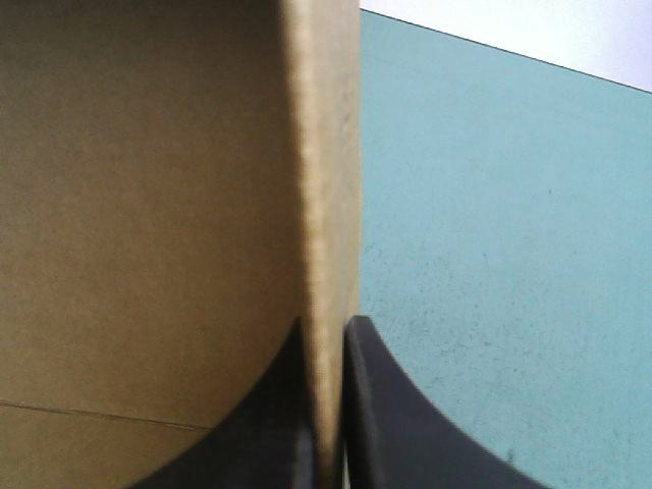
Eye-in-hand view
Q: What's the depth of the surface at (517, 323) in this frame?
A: I'd estimate 0.386 meters.
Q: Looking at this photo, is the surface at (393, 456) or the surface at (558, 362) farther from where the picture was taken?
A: That would be the surface at (558, 362).
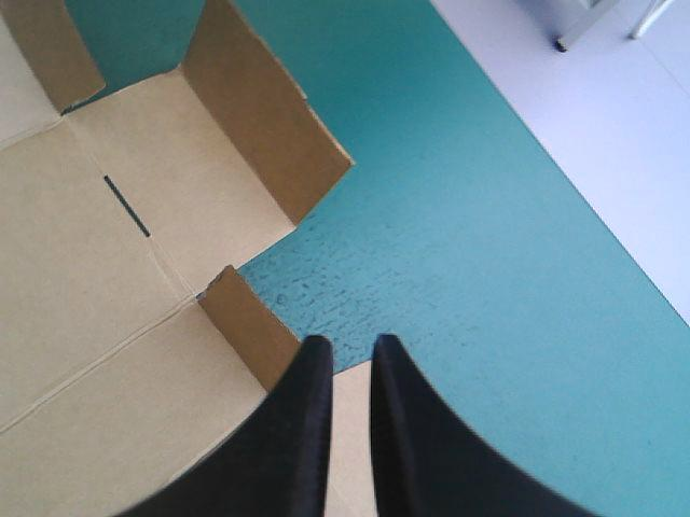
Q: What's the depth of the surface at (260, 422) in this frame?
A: I'd estimate 0.082 meters.
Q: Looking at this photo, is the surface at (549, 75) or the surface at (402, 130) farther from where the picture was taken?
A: That would be the surface at (549, 75).
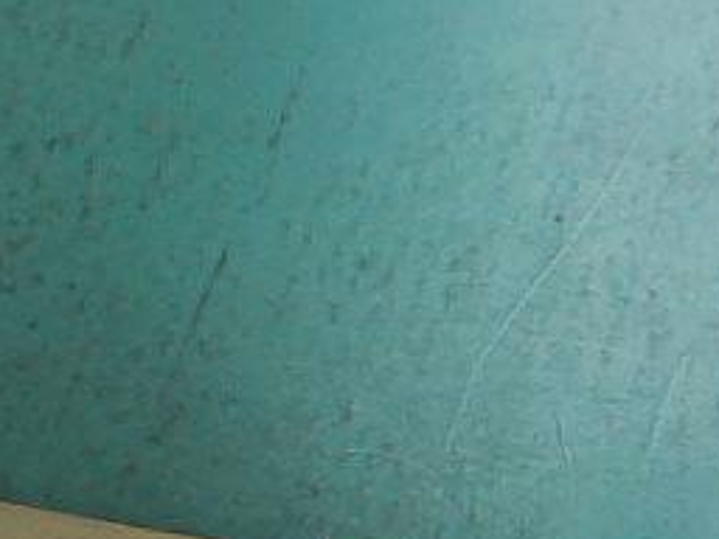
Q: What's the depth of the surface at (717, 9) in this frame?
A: I'd estimate 0.355 meters.
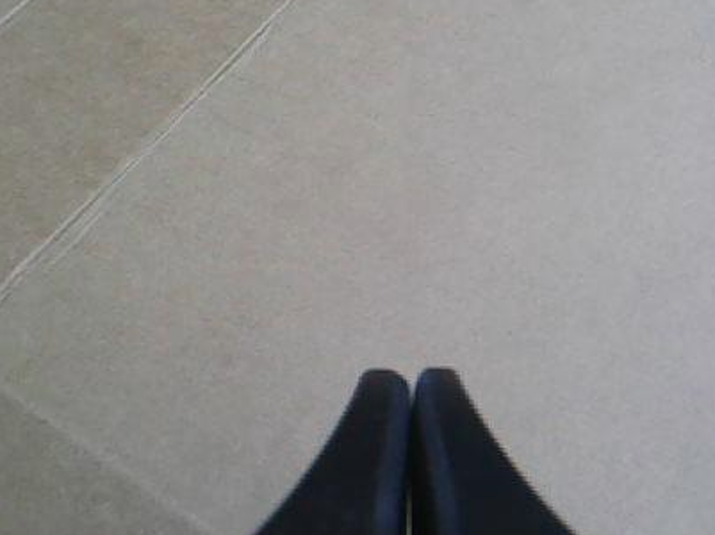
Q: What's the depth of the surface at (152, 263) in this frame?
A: I'd estimate 0.285 meters.
